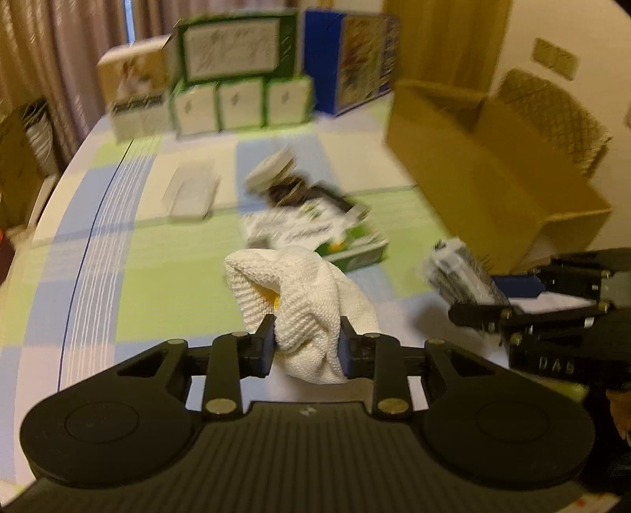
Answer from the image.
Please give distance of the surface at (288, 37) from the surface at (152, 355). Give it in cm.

roughly 50.2 cm

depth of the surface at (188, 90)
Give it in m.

About 0.418 m from the camera.

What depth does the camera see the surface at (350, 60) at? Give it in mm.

Depth: 488 mm.

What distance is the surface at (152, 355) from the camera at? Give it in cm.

Maybe 8.2 cm.

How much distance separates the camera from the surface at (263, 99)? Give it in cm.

Somewhere near 47.3 cm.

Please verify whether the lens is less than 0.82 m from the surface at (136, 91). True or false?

true

